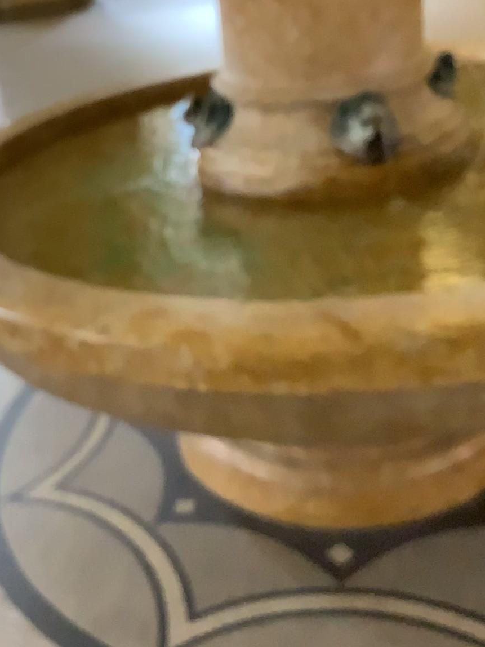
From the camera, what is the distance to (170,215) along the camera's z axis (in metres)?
2.25

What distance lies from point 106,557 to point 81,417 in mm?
622

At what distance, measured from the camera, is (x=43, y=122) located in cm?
260

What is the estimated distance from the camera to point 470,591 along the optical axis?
195 cm

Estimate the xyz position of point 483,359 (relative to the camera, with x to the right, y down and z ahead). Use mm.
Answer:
(341, 50, 1340)

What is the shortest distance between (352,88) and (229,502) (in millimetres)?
1013

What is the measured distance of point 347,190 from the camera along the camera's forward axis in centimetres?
193

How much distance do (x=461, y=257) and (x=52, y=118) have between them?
1.36 m

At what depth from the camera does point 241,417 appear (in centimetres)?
151

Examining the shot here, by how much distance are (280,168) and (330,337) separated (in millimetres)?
699

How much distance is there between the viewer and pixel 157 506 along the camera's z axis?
2.28 m

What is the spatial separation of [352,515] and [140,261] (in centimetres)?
76

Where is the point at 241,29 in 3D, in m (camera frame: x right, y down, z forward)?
(0.00, -0.62, 1.92)

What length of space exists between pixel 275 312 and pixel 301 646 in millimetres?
822

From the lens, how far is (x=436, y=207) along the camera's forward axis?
1.99 metres

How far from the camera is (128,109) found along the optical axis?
282cm

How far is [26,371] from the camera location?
1.56 m

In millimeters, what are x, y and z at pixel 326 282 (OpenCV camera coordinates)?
(165, -80, 1828)
